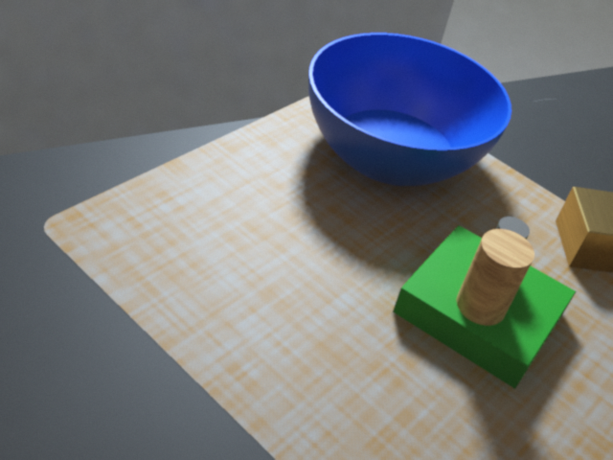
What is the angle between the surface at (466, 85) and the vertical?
roughly 17°
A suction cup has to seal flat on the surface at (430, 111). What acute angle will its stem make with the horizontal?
roughly 42°
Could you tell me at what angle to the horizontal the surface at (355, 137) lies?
roughly 84°
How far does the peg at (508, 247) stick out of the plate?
roughly 4.6 cm
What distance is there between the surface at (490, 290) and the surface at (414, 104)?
roughly 22.4 cm
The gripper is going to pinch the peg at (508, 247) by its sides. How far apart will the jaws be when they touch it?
roughly 2.8 cm
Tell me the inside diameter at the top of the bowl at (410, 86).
roughly 13.5 cm
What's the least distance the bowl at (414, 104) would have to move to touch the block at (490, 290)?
roughly 3.8 cm
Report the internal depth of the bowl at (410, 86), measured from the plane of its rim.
roughly 5.0 cm
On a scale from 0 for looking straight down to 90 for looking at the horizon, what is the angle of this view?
roughly 47°
